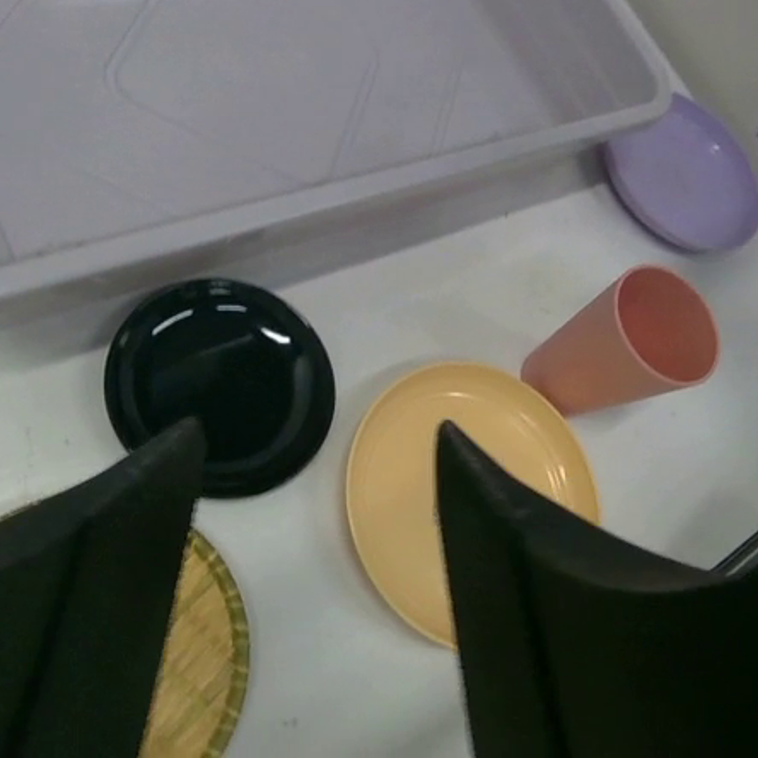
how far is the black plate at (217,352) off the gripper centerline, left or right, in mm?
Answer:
78 millimetres left
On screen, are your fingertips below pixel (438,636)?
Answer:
no
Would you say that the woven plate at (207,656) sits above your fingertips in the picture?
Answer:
no
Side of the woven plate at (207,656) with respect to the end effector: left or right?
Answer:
left
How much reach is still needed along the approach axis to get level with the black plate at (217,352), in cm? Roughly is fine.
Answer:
around 20 centimetres
